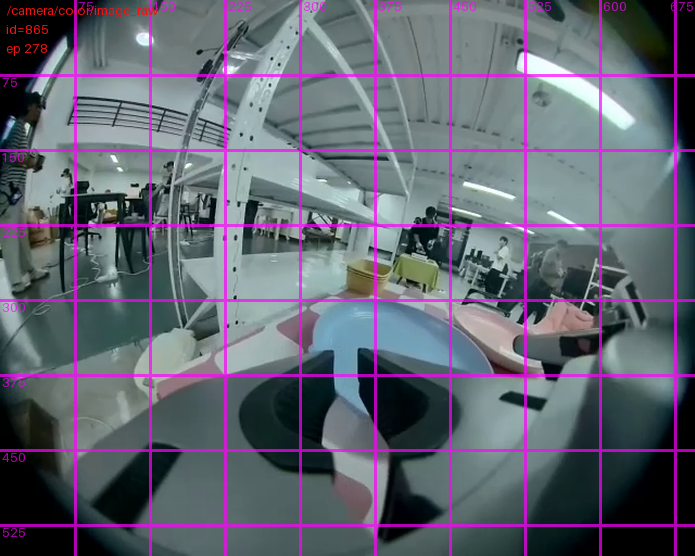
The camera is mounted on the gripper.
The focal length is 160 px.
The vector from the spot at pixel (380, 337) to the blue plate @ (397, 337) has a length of 1.3 inches.
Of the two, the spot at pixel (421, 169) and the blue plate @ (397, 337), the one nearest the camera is the blue plate @ (397, 337).
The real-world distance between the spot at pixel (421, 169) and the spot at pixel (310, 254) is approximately 165.7 inches.
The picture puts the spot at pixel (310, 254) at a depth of 50.3 inches.
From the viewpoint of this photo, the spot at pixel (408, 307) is 12.1 inches away.
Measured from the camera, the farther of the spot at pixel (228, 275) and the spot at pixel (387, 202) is the spot at pixel (387, 202).
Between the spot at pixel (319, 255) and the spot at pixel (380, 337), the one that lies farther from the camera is the spot at pixel (319, 255).
